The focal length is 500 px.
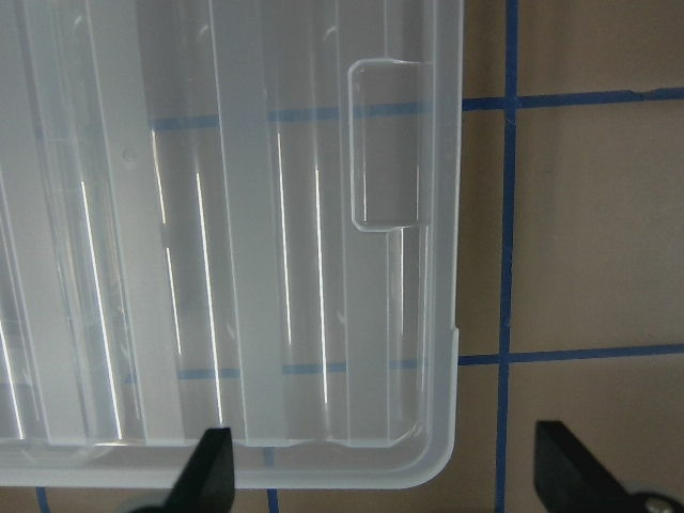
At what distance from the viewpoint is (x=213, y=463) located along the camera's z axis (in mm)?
126

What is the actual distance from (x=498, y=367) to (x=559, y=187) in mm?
181

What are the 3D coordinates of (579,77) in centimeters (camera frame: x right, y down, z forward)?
(20.1, -15.3, 42.3)

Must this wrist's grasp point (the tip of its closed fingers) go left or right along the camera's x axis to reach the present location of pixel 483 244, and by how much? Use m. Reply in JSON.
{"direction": "right", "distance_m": 0.117}

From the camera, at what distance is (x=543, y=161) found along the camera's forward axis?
1.446 feet

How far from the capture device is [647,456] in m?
0.515

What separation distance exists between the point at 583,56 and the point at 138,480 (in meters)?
0.480

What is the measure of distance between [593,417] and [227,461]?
474mm

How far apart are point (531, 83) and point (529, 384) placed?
11.18 inches

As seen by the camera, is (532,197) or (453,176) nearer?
(453,176)

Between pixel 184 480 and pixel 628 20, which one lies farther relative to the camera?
pixel 628 20

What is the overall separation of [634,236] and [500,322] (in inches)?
5.67

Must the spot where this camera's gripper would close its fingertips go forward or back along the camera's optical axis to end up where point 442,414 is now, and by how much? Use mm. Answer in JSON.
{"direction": "forward", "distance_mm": 134}

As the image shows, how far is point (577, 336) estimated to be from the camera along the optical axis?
48.1 centimetres

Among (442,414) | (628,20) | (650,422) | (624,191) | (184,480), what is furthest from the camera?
(650,422)

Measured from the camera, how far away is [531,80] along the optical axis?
16.70 inches

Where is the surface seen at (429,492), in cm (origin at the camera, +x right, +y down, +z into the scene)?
(8.9, 24.9, 52.4)

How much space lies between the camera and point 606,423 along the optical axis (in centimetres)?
50.5

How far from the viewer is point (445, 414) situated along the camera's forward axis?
29.4 cm

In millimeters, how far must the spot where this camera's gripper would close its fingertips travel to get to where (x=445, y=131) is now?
154

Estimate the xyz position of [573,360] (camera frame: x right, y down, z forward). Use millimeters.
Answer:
(225, 102, 488)

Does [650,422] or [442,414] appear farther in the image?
[650,422]

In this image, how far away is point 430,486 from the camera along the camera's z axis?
52.2cm

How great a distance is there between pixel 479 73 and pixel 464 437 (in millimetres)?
352

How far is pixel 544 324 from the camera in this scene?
0.478 meters

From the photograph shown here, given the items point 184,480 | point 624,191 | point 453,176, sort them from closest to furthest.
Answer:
point 184,480, point 453,176, point 624,191

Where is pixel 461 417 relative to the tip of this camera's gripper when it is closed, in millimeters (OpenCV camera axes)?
(106, 105, 342)
